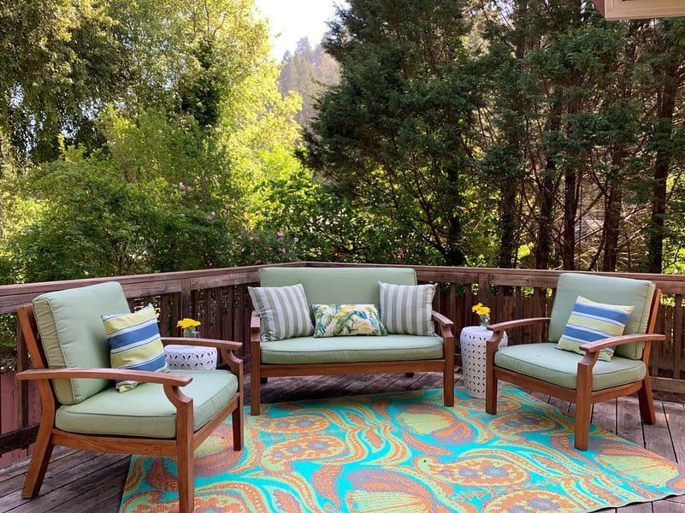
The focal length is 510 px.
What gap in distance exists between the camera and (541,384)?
9.35 ft

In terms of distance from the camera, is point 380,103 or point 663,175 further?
point 380,103

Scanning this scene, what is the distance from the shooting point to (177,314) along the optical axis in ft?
11.3

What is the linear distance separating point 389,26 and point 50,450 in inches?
245

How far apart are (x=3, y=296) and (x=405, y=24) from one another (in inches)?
220

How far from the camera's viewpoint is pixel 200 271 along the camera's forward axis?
3652mm

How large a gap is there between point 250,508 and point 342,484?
1.43ft

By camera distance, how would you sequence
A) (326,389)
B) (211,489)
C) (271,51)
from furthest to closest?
(271,51) > (326,389) > (211,489)

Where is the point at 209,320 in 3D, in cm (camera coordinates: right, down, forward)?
(-98, 47, 375)

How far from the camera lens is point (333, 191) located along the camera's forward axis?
253 inches

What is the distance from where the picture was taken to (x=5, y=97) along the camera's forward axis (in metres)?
8.89

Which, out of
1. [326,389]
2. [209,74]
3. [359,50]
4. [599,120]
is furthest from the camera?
[209,74]

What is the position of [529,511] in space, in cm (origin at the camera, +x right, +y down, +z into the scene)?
(77, 105, 208)

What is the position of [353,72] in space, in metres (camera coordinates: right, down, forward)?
(0.14, -2.34, 6.43)

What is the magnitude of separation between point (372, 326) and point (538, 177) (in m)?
3.22

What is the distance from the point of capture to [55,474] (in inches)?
93.7

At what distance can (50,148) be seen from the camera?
382 inches

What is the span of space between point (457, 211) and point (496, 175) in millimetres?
675

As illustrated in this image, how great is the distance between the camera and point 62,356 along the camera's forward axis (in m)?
2.14

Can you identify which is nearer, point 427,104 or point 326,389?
point 326,389

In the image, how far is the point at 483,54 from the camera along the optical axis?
602 cm

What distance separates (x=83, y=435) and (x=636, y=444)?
9.08 ft
